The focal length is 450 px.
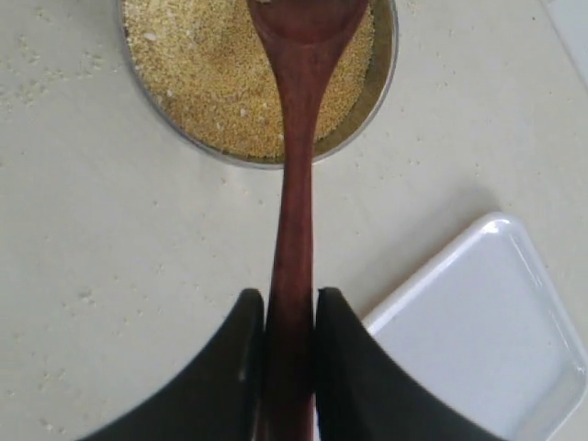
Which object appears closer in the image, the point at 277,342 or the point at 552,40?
the point at 277,342

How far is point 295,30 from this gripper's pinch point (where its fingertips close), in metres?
0.079

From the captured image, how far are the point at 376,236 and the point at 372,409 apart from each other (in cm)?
25.1

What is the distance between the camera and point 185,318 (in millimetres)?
267

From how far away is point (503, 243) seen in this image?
0.354 metres

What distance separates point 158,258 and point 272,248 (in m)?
0.069

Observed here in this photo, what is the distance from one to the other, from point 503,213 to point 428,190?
0.219 ft

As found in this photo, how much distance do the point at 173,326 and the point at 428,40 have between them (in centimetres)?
25.5

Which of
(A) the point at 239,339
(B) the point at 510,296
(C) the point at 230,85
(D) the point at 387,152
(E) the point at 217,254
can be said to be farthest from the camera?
(B) the point at 510,296

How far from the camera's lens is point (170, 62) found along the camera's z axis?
21.3 cm

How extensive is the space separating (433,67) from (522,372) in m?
0.254

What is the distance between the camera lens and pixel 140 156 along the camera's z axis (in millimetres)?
253

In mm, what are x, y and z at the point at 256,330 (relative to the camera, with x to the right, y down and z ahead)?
(-7, 26, 93)

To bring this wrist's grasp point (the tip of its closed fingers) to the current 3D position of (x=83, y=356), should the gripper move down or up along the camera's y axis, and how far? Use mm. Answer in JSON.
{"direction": "down", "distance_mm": 52}

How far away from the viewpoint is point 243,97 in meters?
0.232

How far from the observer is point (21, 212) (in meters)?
0.233

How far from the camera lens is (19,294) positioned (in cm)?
23.5

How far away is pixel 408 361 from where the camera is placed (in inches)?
12.91

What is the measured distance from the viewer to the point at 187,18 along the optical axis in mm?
221

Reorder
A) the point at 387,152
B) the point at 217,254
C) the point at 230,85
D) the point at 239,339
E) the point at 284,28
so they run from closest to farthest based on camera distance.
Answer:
the point at 239,339
the point at 284,28
the point at 230,85
the point at 217,254
the point at 387,152

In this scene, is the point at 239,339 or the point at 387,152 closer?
the point at 239,339

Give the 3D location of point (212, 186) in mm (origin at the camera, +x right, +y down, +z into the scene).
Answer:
(-47, -9, 269)

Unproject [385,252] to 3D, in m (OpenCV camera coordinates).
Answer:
(0.065, 0.036, 0.318)

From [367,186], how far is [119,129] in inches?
6.33

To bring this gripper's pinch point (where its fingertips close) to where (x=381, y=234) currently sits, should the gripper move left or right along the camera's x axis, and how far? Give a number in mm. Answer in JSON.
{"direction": "right", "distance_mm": 63}

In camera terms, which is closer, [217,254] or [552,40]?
[217,254]

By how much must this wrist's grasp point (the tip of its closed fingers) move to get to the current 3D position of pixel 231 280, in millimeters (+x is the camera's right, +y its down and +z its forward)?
(-37, 16, 156)
